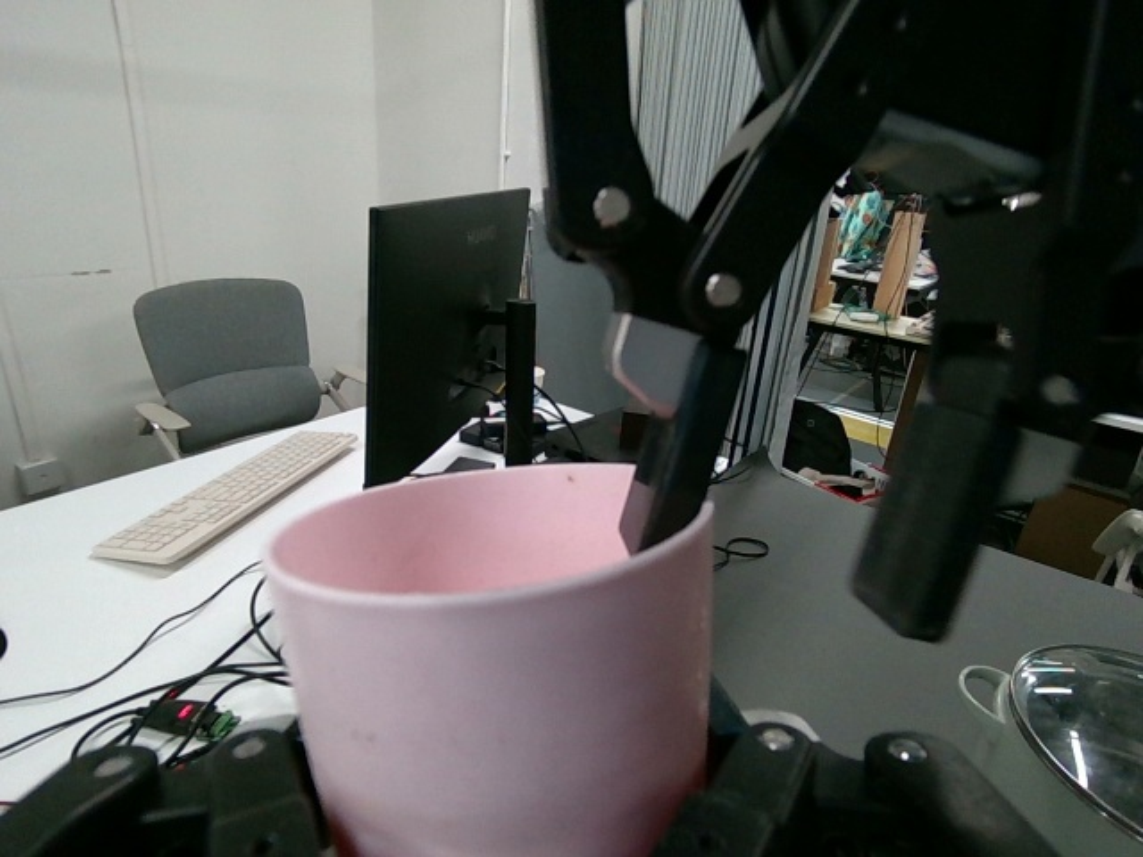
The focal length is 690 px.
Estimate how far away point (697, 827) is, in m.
0.08
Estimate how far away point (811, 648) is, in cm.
81.4
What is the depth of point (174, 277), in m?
2.09
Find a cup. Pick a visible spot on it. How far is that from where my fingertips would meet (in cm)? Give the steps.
Where the fingertips would meet: pixel (533, 697), depth ≈ 16.4 cm
Cup: pixel (500, 679), depth ≈ 8.5 cm
Forward = object depth - fingertip depth = 8.5 - 16.4 = -7.9 cm
Right of the fingertips ≈ 0.1 cm
Down from the fingertips ≈ -3.2 cm
Total distance = sqrt(forward^2 + right^2 + down^2) = sqrt((-7.9)^2 + 0.1^2 + (-3.2)^2) = 8.5 cm
